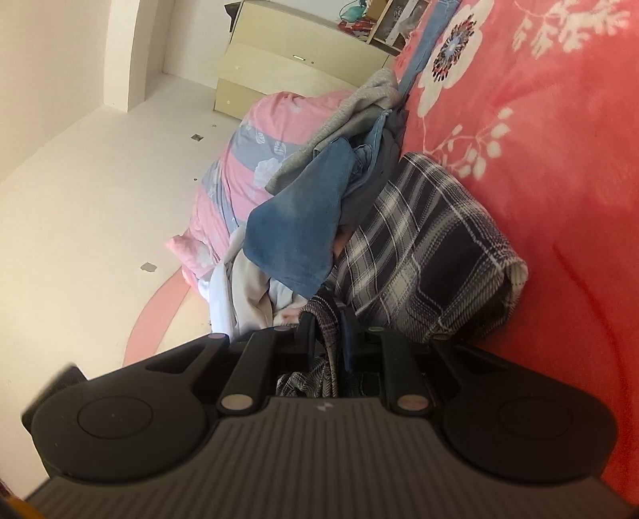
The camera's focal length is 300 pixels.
Depth-wise, the spot at pixel [196, 288] or the spot at pixel [270, 38]: which comes first? Tell me briefly. Answer: Closer: the spot at pixel [196, 288]
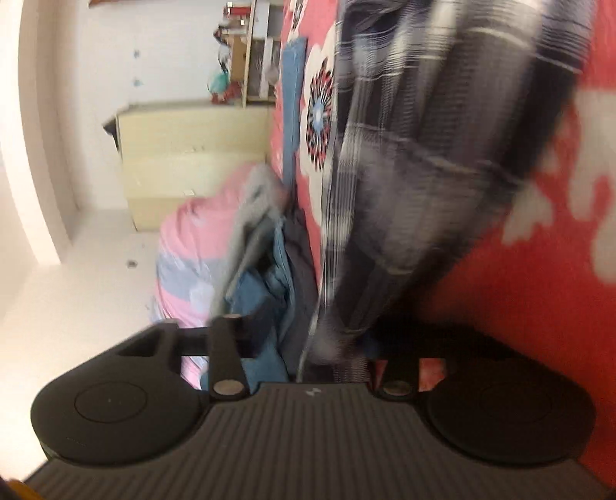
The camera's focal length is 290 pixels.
Depth-wise, the spot at pixel [173, 145] or the spot at pixel [97, 173]: which comes first? Tell me briefly. Answer: Closer: the spot at pixel [173, 145]
